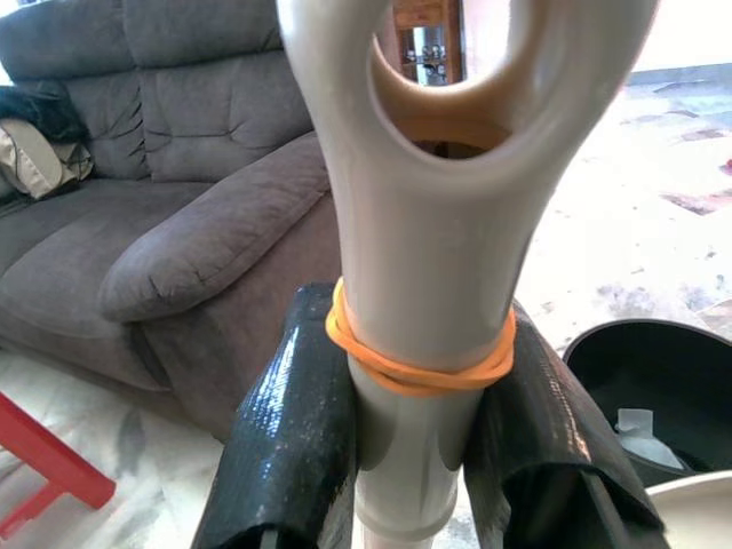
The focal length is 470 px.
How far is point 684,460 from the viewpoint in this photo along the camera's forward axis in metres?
0.82

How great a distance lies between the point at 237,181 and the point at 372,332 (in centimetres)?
89.3

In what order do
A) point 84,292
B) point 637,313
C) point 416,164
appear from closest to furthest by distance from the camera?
point 416,164 < point 84,292 < point 637,313

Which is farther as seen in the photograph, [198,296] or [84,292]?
[84,292]

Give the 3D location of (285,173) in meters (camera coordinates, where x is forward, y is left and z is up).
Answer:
(0.904, 0.162, 0.195)

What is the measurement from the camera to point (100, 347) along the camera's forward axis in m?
0.90

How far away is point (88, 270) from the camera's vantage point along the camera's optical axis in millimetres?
948

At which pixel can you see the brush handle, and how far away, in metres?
(418, 287), 0.073 metres

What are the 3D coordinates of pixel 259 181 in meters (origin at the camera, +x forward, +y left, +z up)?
(0.881, 0.208, 0.175)

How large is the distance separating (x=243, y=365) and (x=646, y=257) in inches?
46.10

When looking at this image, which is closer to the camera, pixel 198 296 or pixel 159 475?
pixel 198 296

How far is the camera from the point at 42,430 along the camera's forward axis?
91.6cm

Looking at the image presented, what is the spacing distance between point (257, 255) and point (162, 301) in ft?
0.55

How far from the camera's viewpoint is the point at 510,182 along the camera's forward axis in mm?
65

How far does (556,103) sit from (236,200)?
2.707 feet

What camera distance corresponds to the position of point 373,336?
0.06m

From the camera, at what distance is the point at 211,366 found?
2.703ft

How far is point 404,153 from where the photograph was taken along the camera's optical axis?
63 millimetres
